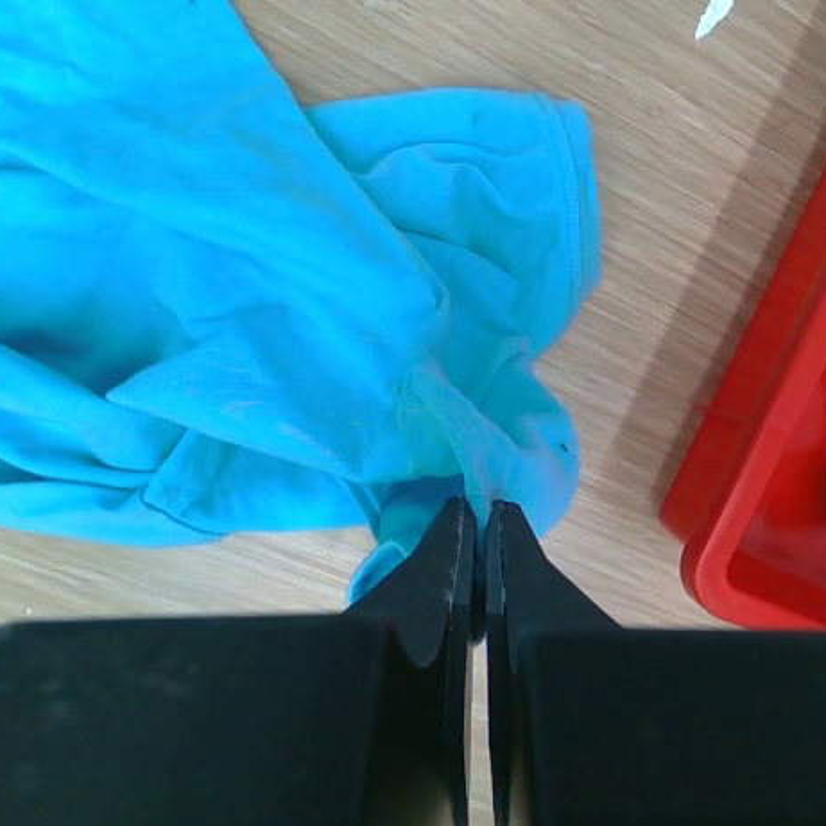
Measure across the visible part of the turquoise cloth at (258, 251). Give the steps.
Actual size ≈ 18.8 cm
Opposite edges: (258, 51), (258, 529)
Size in the image = 529 − 51 = 478 px
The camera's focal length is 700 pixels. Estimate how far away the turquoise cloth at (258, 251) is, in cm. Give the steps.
Distance from the camera = focal length × actual size ÷ size in the image = 700 × 18.8 ÷ 478 = 27.5 cm
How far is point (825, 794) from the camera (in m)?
0.030
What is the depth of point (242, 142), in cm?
26.5
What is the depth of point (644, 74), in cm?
30.6
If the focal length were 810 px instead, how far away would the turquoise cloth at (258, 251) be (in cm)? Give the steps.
Distance from the camera = focal length × actual size ÷ size in the image = 810 × 18.8 ÷ 478 = 31.9 cm
